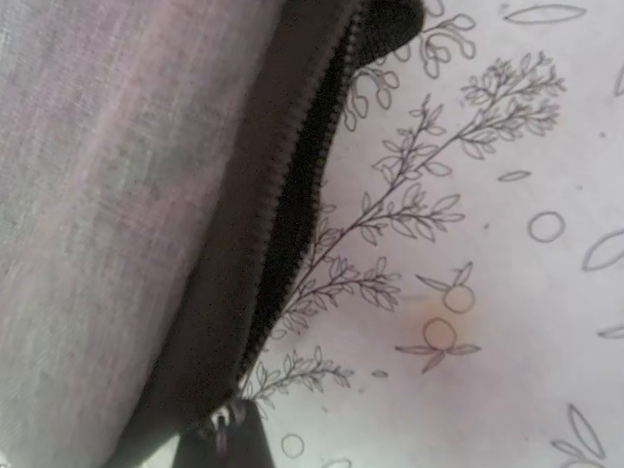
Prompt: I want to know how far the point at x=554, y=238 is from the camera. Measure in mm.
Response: 112 mm.

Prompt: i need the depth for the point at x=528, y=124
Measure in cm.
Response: 11.0 cm.

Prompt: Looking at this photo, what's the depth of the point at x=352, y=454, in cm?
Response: 12.8 cm.

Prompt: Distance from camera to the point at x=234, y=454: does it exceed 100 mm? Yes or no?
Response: No.

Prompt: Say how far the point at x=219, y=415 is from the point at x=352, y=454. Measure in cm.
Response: 4.9 cm.

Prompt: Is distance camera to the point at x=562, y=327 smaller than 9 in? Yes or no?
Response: Yes.

